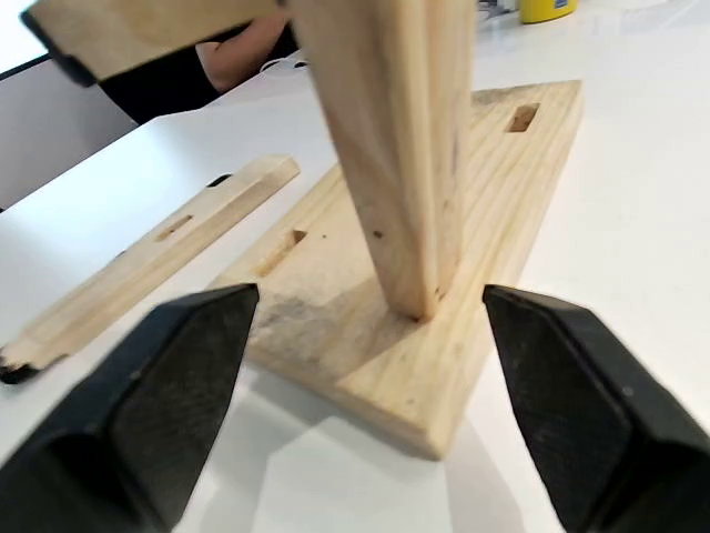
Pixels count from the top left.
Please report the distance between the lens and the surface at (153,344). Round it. Looks like 0.06m.
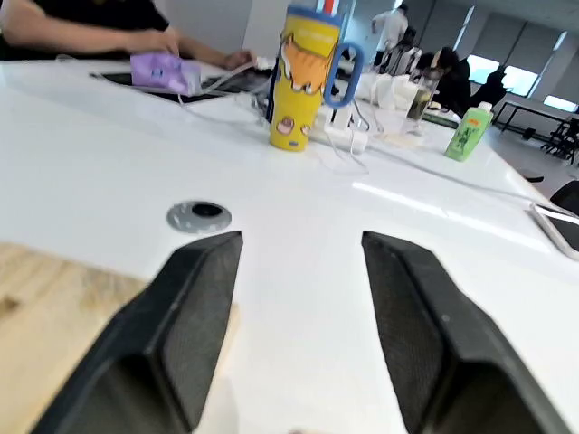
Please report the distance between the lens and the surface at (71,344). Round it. Looks like 0.13m.
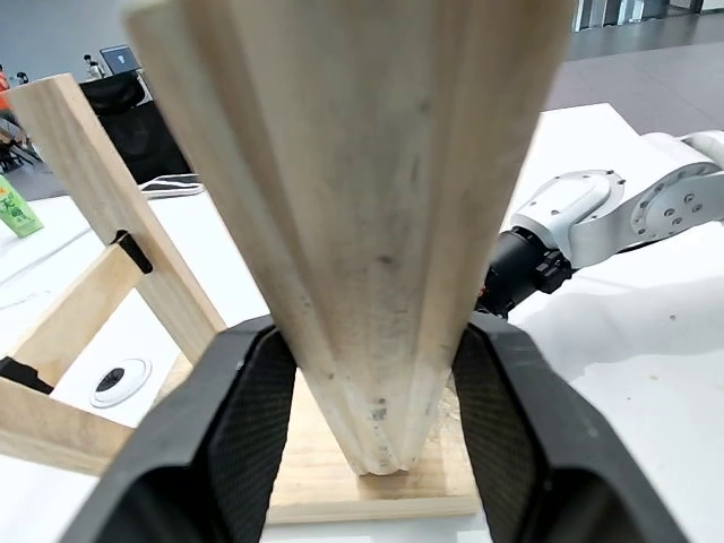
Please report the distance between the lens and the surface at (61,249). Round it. Looks like 0.56m.
